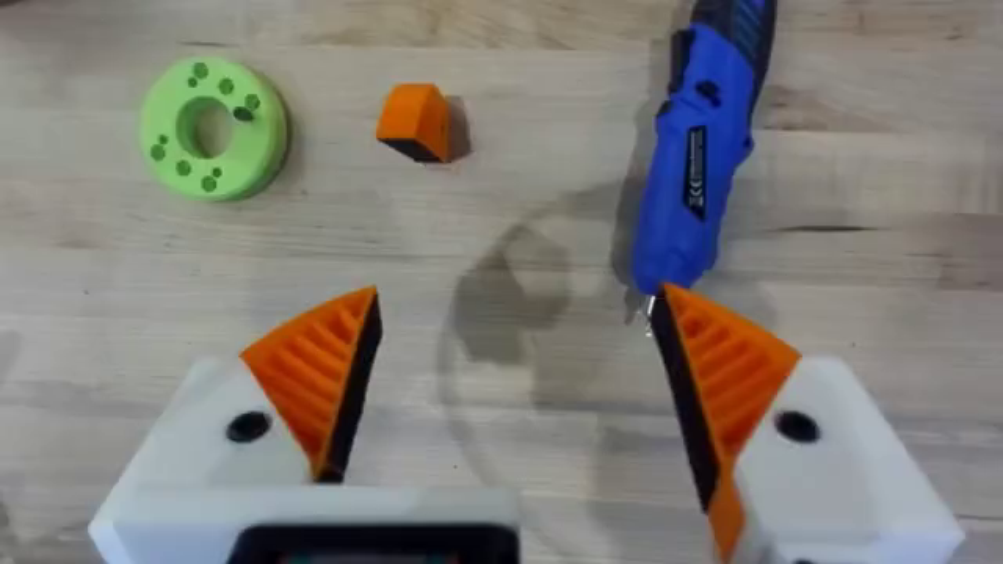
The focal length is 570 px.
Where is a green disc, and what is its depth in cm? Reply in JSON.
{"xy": [207, 80], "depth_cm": 34.9}
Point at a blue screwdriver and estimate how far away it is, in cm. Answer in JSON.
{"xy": [723, 47], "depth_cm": 30.7}
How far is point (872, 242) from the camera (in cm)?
34.2
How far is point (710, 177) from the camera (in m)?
0.307
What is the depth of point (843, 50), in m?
0.337
